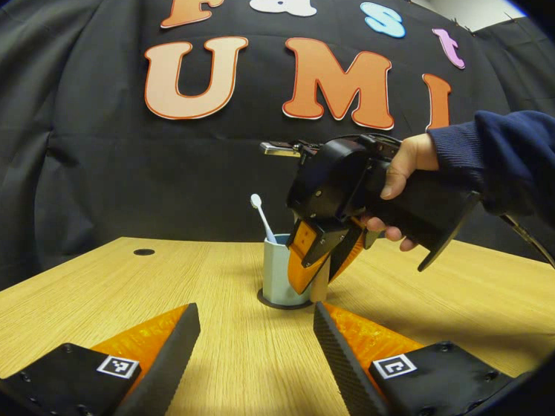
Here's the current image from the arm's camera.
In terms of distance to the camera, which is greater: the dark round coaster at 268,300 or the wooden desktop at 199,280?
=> The wooden desktop.
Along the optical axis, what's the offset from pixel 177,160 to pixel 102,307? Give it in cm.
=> -38 cm.
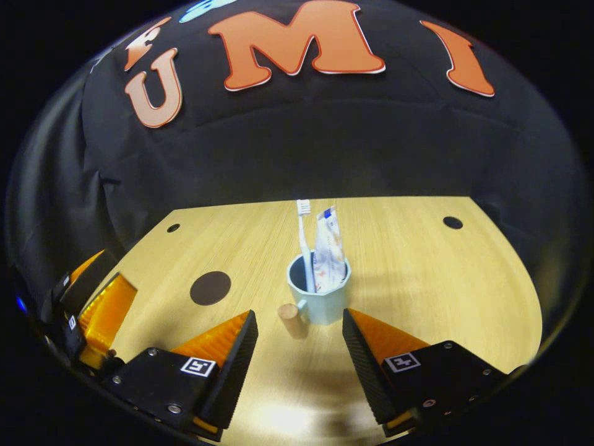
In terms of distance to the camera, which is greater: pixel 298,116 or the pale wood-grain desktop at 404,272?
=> Pixel 298,116.
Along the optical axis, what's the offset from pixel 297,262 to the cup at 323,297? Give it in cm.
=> -5 cm.
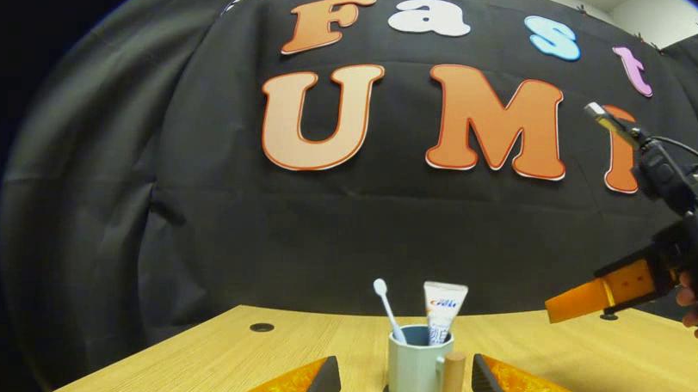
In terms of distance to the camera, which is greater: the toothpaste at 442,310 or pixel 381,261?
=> Pixel 381,261.
